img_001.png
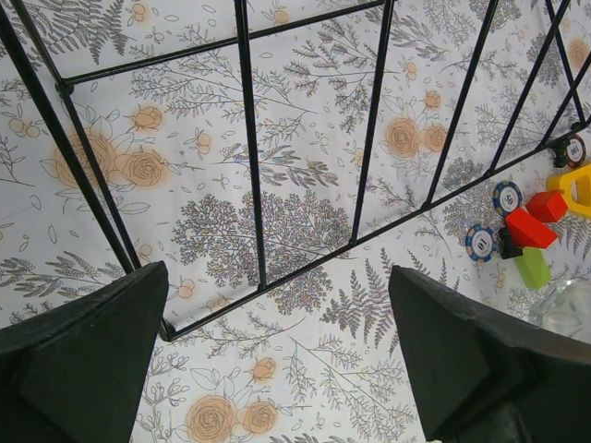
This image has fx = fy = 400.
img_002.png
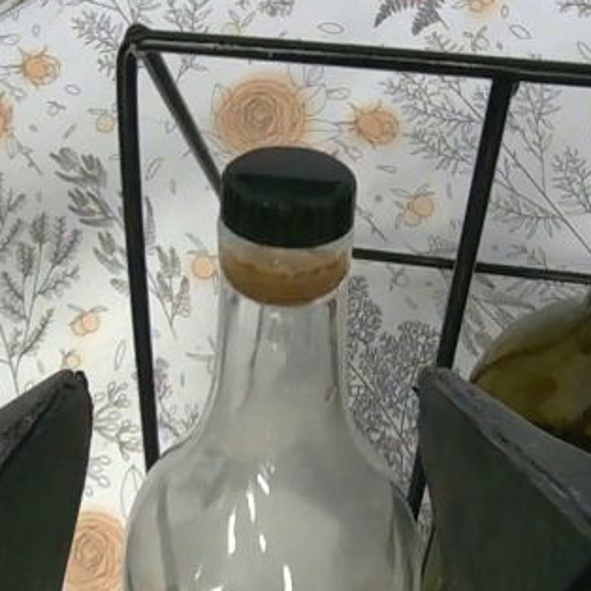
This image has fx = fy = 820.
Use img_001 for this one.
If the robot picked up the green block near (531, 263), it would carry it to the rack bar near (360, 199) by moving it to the left in the frame.
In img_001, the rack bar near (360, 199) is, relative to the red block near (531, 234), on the left.
